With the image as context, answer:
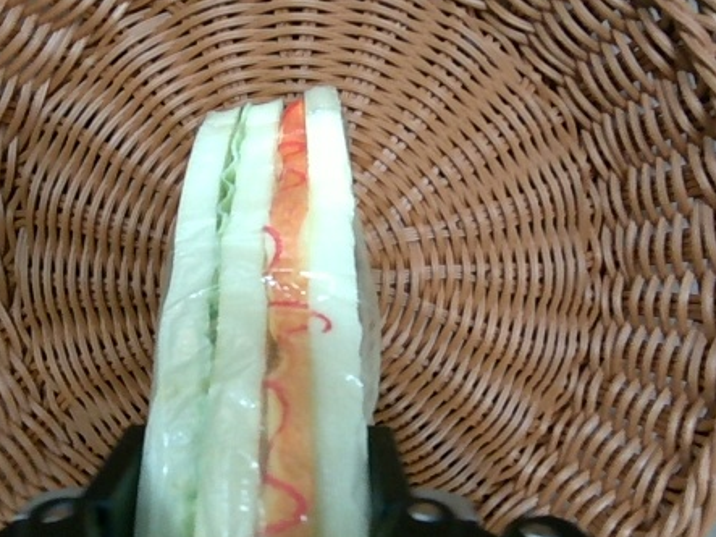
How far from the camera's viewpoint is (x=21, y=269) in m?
0.222

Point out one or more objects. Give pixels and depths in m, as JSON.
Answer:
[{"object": "reddish-brown wicker basket", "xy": [564, 181], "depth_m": 0.226}, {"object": "sandwich", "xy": [267, 361], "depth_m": 0.146}]

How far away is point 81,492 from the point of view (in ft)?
0.405

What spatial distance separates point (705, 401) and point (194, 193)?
0.169 metres

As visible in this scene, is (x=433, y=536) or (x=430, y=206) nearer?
(x=433, y=536)

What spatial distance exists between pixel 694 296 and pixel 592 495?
7.4 centimetres

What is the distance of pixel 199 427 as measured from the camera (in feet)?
0.446

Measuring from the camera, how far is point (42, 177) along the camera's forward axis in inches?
8.58

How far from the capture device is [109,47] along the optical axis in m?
0.214

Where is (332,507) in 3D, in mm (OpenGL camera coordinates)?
(-6, -50, -131)

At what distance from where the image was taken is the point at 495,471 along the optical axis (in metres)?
0.242

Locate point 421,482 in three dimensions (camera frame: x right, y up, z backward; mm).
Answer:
(23, -81, -240)

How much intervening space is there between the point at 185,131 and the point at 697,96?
6.39 inches

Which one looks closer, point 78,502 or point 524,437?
point 78,502

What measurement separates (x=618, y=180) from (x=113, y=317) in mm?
187

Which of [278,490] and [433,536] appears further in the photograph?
[278,490]

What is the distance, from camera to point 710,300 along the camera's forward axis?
0.659 ft

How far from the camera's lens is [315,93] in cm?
20.0
